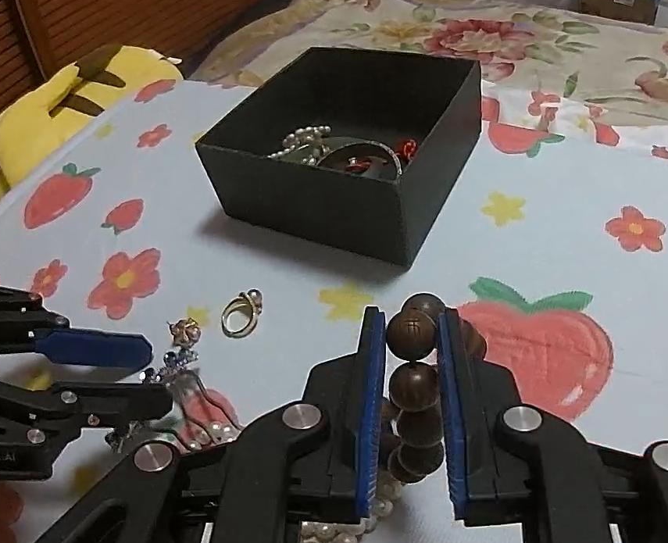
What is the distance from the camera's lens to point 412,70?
11.43 inches

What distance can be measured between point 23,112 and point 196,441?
661mm

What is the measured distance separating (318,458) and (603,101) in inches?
37.26

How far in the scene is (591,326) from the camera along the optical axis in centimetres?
19.7

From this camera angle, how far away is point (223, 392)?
0.219 m

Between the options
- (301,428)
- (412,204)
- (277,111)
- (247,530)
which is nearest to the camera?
(247,530)

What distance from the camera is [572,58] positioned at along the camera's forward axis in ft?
2.986

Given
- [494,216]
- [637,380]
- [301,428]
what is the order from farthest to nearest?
1. [494,216]
2. [637,380]
3. [301,428]

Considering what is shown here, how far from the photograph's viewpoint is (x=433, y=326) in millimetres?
120

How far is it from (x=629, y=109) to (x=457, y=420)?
916 millimetres

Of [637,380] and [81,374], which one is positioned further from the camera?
[81,374]

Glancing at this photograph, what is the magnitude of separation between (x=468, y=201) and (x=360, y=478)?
0.220 metres

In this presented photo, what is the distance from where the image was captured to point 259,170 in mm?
245

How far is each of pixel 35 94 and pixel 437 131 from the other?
27.59 inches

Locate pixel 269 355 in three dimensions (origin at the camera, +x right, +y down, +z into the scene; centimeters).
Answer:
(-3.1, 4.0, 22.8)

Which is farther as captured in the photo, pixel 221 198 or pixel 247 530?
pixel 221 198

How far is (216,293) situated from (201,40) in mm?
1100

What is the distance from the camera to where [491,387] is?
8.9 cm

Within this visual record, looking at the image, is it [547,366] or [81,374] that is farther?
[81,374]

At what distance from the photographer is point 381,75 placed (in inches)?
11.99

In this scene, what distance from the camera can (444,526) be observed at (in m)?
0.160

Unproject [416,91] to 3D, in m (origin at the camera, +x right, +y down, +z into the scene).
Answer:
(0.052, -0.119, 0.298)

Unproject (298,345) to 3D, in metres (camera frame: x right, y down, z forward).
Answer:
(-0.018, 0.035, 0.228)
